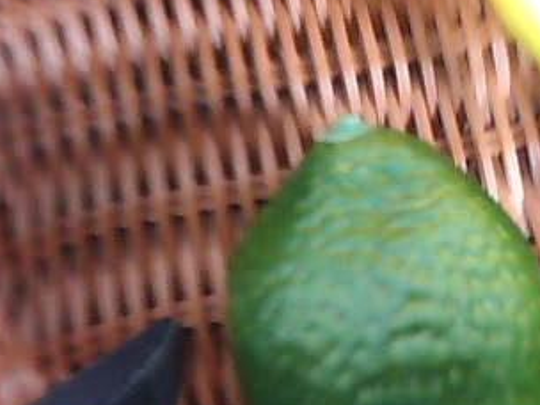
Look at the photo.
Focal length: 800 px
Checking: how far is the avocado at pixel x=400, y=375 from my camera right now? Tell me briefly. In this image, the depth of the avocado at pixel x=400, y=375 is roughly 10.4cm.
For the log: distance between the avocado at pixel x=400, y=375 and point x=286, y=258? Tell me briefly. Between the avocado at pixel x=400, y=375 and point x=286, y=258, the distance is 2.4cm.
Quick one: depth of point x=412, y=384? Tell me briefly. The camera sees point x=412, y=384 at a depth of 10.3cm.
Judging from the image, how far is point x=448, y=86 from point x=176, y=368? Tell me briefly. Point x=448, y=86 and point x=176, y=368 sit about 7.8cm from each other.
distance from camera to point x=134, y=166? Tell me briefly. Point x=134, y=166 appears at a camera distance of 16.6cm.
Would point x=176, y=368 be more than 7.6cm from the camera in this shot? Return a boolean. True
